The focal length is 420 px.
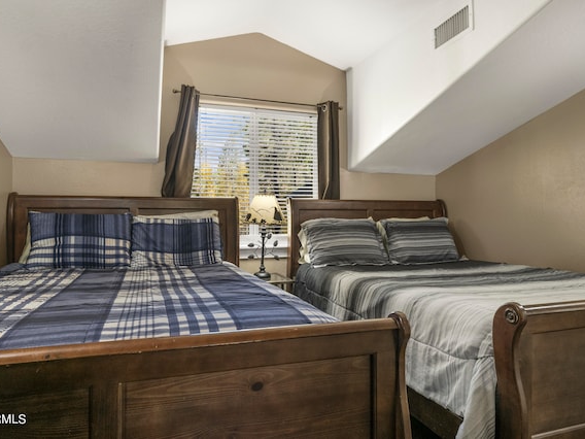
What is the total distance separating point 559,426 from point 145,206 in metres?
2.62

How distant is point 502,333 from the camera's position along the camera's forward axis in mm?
1342

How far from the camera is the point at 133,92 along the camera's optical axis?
2.47m

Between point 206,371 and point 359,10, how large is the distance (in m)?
2.61

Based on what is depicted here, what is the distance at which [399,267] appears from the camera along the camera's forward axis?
2.92 meters

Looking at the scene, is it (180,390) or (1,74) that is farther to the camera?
(1,74)

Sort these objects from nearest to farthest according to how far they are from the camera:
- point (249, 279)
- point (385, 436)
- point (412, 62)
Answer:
point (385, 436)
point (249, 279)
point (412, 62)

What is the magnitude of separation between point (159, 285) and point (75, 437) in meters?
1.05

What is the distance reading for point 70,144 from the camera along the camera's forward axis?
2.78 metres

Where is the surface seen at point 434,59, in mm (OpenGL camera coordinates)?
(938, 1061, -2780)

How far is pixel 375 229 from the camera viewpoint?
3254mm

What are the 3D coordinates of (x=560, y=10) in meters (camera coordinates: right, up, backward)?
(1.37, 1.07, -2.16)

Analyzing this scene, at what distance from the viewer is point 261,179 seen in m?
3.46

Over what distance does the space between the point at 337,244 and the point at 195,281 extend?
4.23 ft

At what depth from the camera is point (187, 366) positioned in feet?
3.09

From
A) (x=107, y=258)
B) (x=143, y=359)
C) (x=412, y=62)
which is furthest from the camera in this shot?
(x=412, y=62)

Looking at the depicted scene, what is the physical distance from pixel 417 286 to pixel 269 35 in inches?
94.8

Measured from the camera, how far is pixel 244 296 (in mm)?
1625

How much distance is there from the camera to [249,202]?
3410 millimetres

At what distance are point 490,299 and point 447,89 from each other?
1473 millimetres

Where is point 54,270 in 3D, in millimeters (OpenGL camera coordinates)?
(-1346, -288, -2313)

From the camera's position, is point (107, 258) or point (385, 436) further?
point (107, 258)
